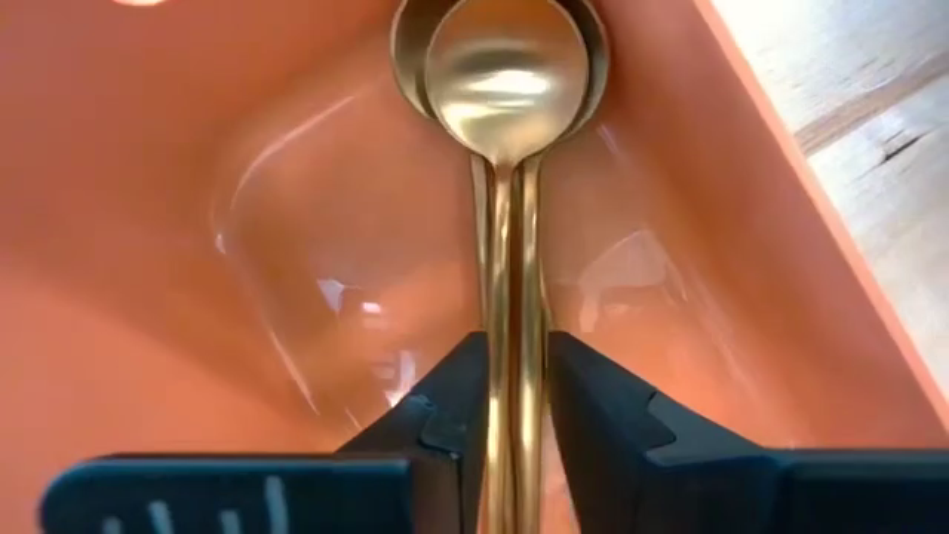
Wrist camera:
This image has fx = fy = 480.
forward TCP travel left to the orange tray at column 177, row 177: 2.2 centimetres.
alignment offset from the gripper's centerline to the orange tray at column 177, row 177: Left by 8.5 centimetres / up by 3.7 centimetres.
